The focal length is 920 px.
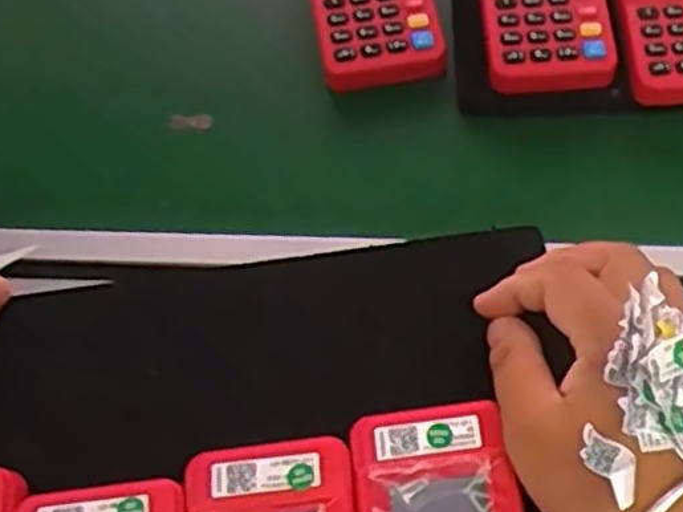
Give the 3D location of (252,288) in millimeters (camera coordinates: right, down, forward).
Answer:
(-38, 14, 414)

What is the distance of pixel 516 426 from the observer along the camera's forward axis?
333 millimetres

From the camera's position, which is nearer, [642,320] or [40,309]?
[642,320]

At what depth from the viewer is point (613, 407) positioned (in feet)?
0.990

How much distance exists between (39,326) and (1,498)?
0.078m

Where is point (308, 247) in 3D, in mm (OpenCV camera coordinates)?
(-14, -4, 415)

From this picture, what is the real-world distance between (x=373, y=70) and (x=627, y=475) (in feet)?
0.796

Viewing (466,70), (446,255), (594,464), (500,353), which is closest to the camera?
(594,464)

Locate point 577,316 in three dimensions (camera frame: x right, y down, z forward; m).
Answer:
(0.086, 0.022, 0.328)

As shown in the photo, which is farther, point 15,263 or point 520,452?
point 15,263

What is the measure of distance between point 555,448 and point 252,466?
0.111 meters

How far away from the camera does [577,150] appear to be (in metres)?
0.453

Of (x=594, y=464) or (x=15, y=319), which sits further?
(x=15, y=319)

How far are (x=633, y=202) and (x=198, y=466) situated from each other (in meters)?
0.259

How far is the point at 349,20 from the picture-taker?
460 mm

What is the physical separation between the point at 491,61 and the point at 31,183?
0.688 metres

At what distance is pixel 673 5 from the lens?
1.416 feet

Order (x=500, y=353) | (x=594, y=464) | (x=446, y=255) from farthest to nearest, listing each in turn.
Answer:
(x=446, y=255)
(x=500, y=353)
(x=594, y=464)

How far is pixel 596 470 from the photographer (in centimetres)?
30.1

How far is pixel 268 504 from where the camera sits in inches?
13.40

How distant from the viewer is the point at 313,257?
1.349 feet

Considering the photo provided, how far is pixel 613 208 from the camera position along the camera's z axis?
0.469 meters

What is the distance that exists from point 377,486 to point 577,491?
0.244 ft
